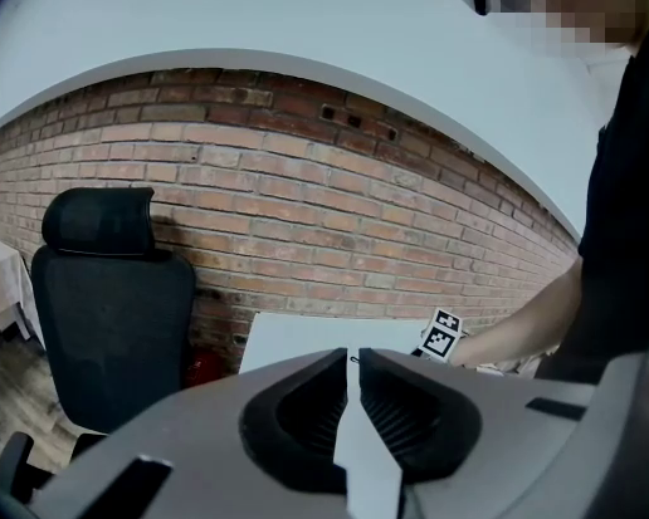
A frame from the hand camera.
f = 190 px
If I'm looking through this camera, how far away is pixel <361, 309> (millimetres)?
666
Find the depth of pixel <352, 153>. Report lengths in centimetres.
48.8
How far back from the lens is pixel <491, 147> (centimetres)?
38.6
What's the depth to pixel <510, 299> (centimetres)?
81.9
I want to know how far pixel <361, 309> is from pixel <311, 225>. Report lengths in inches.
13.8
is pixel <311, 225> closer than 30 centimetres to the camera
no
